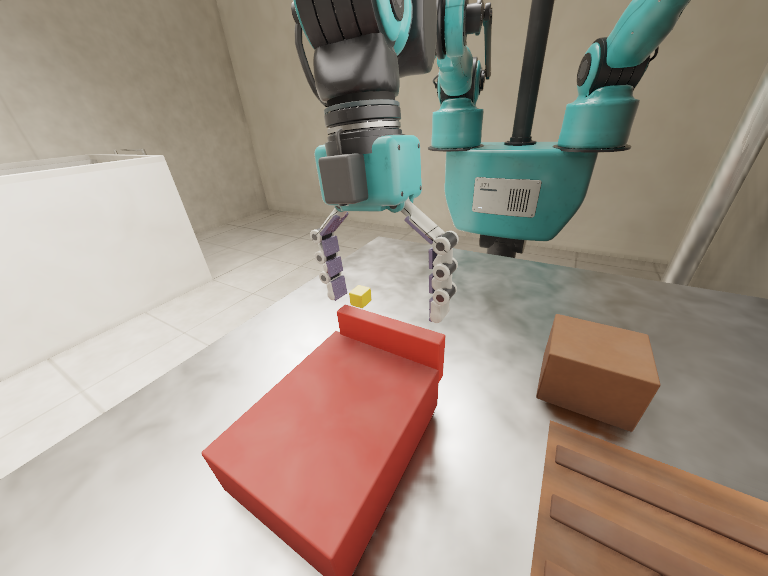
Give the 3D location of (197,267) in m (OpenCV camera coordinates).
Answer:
(-1.567, -0.172, 2.490)

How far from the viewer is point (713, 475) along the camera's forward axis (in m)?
0.263

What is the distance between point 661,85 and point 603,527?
2.896 metres

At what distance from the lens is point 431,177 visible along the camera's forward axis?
10.126 feet

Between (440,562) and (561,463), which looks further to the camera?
(561,463)

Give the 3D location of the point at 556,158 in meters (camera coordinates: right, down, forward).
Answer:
(0.441, -0.331, 0.757)

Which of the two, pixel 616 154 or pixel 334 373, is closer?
pixel 334 373

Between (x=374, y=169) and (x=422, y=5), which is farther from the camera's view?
(x=422, y=5)

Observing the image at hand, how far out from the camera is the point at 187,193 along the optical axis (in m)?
3.592

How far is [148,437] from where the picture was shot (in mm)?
326

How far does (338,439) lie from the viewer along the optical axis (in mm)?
248

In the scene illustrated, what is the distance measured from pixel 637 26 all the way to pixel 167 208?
2.664 metres

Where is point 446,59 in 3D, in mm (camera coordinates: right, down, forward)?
(137, -500, 649)

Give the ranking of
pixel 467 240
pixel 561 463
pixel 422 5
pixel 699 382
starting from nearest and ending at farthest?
pixel 422 5
pixel 561 463
pixel 699 382
pixel 467 240

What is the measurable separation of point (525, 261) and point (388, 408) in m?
0.506

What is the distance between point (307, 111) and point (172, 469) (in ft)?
12.975

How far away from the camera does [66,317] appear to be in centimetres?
186.2

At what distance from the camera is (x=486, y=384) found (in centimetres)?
36.3

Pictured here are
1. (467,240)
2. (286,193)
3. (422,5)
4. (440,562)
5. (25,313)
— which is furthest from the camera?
(286,193)

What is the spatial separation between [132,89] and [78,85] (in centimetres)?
42.0

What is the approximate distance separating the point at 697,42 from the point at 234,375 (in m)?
3.062

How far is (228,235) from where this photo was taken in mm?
3657

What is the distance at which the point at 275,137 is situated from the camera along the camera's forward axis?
3.900 meters
